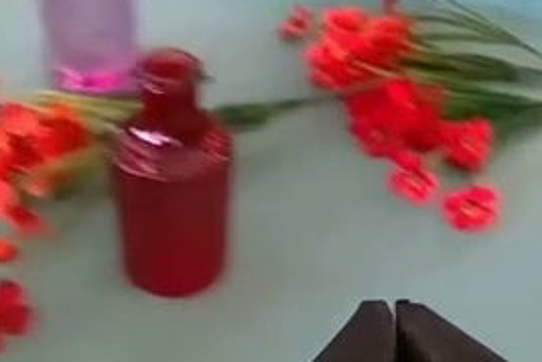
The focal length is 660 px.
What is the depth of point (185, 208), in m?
0.310
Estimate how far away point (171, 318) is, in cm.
34.0
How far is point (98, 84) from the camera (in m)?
0.457
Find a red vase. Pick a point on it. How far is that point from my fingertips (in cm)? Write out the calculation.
Where the fingertips would meet: pixel (397, 329), depth ≈ 11.0 cm
Red vase: pixel (171, 157), depth ≈ 29.7 cm
Forward = object depth - fingertip depth = 29.7 - 11.0 = 18.7 cm
Right of the fingertips ≈ -8.5 cm
Down from the fingertips ≈ -4.4 cm
Total distance = √(forward² + right² + down²) = √(18.7² + (-8.5)² + (-4.4)²) = 21.0 cm
